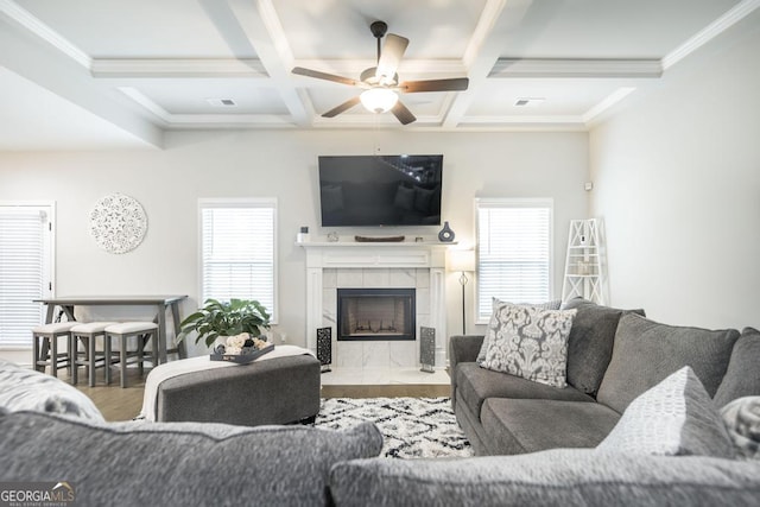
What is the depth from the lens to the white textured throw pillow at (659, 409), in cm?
78.8
